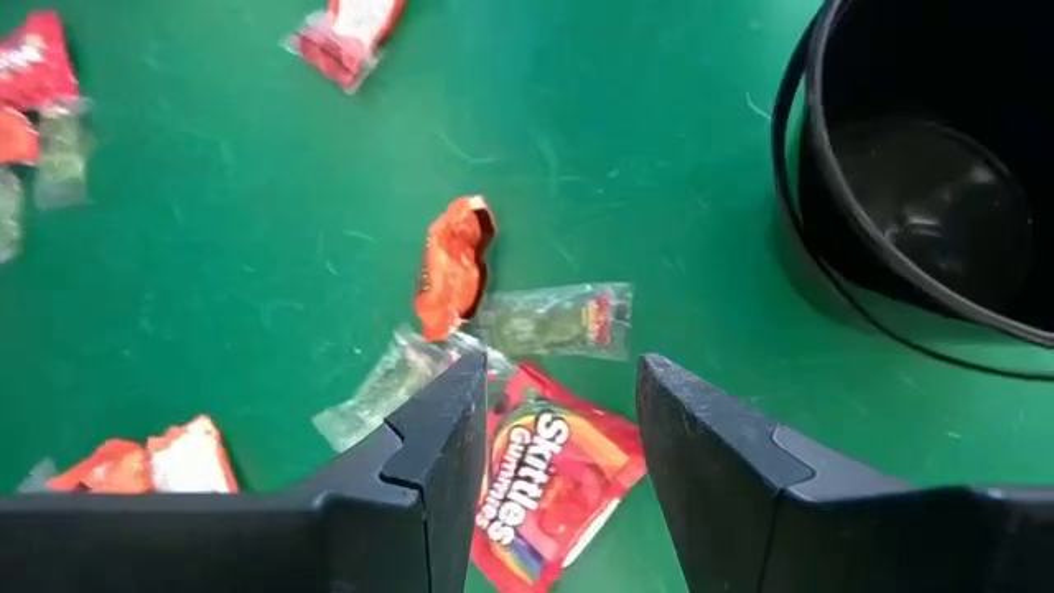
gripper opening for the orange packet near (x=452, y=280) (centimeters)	3
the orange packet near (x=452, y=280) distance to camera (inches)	10
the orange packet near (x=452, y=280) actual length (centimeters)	7
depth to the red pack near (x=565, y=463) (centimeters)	25
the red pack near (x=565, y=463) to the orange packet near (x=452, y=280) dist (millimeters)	102
